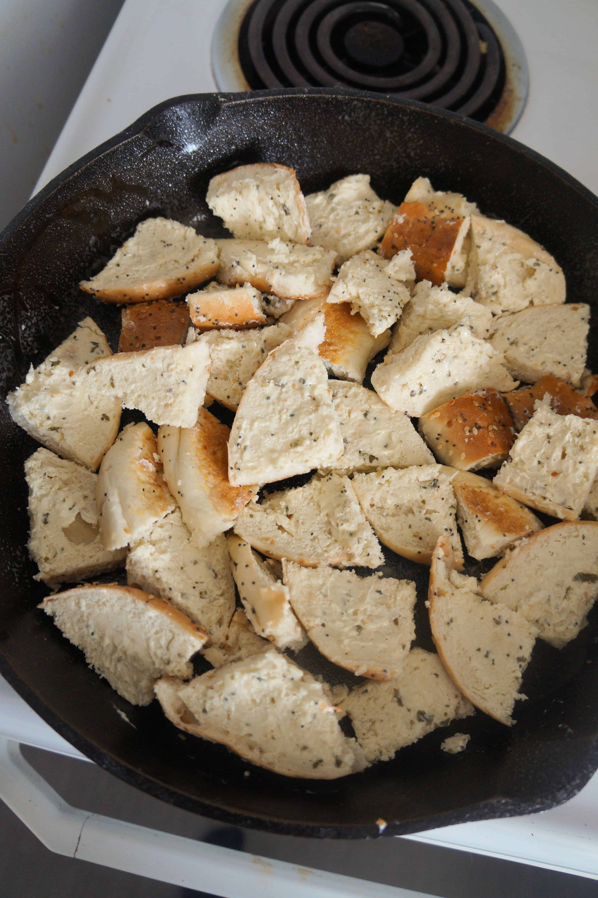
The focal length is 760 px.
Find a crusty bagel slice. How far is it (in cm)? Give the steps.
Location: (265, 717)
Edges: (162, 679), (365, 765)
Apparent span = sqrt((365 - 162)^2 + (765 - 679)^2) = 220 px
Actual span ≈ 9.2 cm
Distance from the camera = focal length * actual span / apparent span = 760 * 9.2 / 220 = 31.8 cm
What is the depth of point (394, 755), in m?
0.329
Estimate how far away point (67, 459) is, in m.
0.376
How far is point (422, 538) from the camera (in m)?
0.367
